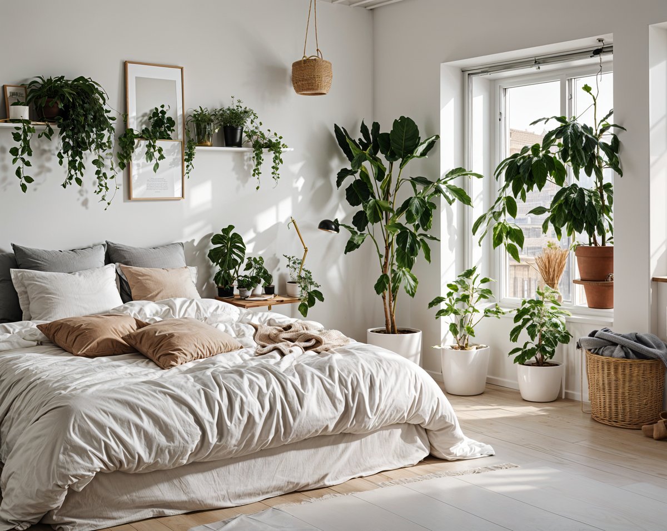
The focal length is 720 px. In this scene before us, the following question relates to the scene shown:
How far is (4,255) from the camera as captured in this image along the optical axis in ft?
13.3

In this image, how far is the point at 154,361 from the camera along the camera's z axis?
3.33 m

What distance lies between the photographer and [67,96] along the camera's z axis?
4.00m

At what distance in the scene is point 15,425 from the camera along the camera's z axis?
2.89 metres

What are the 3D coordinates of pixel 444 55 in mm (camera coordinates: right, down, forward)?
(789, -1485, 5109)

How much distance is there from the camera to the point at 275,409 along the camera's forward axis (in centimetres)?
298

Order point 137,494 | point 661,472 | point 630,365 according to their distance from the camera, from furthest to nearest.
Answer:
point 630,365 > point 661,472 > point 137,494

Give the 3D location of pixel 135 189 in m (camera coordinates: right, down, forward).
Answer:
(-1.25, -0.48, 4.54)

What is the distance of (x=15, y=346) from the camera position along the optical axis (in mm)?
3551

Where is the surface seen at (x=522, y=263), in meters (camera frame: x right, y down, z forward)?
(1.37, -0.01, 5.21)

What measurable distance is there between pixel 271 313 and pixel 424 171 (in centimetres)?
176

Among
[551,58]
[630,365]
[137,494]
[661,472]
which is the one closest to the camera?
[137,494]

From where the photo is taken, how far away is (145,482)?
280cm

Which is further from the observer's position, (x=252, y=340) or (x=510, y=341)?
(x=510, y=341)

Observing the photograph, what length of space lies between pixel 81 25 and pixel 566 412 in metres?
3.74

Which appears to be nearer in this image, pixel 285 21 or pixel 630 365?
pixel 630 365

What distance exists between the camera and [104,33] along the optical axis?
4371 mm

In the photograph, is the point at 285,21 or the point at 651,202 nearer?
the point at 651,202

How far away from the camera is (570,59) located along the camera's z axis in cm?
468

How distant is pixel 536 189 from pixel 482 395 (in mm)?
1487

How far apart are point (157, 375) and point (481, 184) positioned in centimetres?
310

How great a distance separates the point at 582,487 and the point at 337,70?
3477 millimetres

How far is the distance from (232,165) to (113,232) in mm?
946
